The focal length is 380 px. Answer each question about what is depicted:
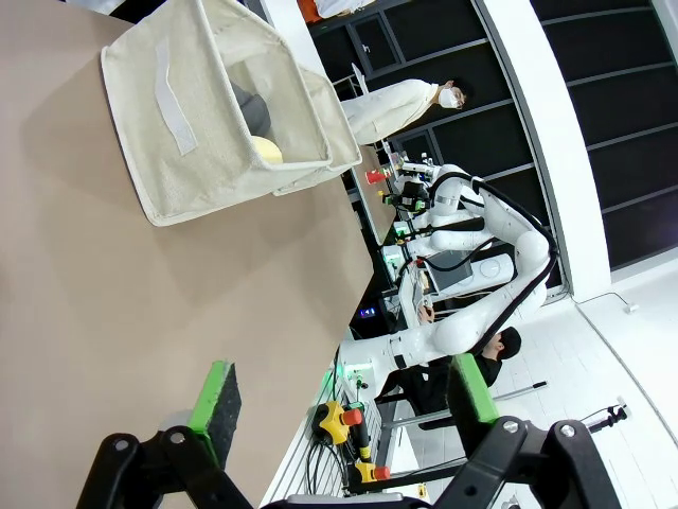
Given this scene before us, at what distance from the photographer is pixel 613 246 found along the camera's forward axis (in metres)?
3.763

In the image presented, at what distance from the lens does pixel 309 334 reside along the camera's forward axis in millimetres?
633

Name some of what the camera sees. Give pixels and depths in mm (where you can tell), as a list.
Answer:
- grey towel [251,105]: 503 mm
- yellow towel [269,152]

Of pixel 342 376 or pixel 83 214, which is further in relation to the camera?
pixel 342 376

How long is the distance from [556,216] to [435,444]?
279.8cm

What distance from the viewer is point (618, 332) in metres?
3.027

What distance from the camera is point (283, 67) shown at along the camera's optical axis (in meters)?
0.548

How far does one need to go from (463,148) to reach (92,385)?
4.457 metres

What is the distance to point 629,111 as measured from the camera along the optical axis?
3.210 meters

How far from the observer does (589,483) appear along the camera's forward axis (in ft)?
0.227

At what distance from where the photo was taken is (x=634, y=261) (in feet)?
12.257

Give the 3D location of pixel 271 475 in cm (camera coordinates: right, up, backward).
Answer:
(-7.9, -25.6, -40.5)

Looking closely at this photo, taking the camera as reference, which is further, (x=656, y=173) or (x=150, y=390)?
(x=656, y=173)

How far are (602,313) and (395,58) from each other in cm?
367.1

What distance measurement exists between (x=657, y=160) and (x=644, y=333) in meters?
2.100

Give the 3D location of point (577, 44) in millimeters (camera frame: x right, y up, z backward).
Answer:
(2606, 2353, -3131)

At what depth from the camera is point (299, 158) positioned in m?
0.583
